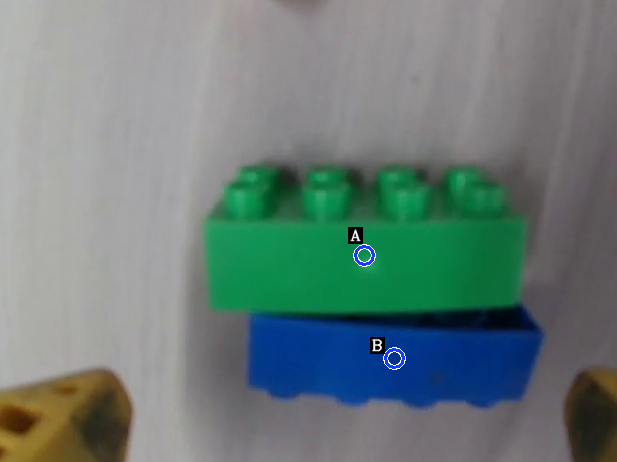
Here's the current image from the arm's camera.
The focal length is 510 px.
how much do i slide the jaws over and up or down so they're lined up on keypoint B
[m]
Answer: 0.006 to the right, 0.003 up
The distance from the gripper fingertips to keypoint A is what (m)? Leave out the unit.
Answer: 0.031
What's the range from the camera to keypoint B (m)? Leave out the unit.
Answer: 0.098
